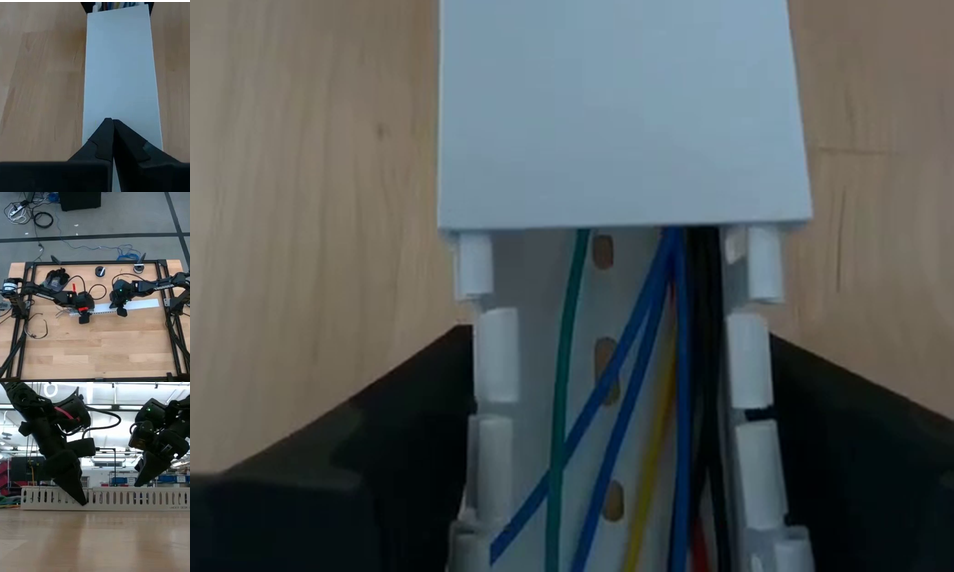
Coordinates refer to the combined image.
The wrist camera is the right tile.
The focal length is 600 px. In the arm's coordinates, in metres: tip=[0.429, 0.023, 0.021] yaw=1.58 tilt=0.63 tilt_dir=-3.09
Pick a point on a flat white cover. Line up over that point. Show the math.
Flat white cover: pixel (621, 78)
Going straight down, the gripper lands at: (613, 354)
Offset right in the image ≈ 0.000 m
Offset up in the image ≈ 0.032 m
Image right, in the arm's axes = (cos(yaw), sin(yaw)) = (cos(1.58), sin(1.58)) = (-0.009, 1.000)
Image up, in the arm's axes = (-sin(yaw), cos(yaw)) = (-1.000, -0.009)
Move = offset right · image right + offset up · image up = 0.000 · (-0.009, 1.000) + 0.032 · (-1.000, -0.009) = (-0.032, 0.000) m
Goal = tip + move = (0.429, 0.023) + (-0.032, 0.000) = (0.397, 0.023) m
Length of the move = √((-0.032)² + 0.000²) = 0.032 m
Lined up before the move (within 0.02 m)? 0.032 ≥ 0.02, so no
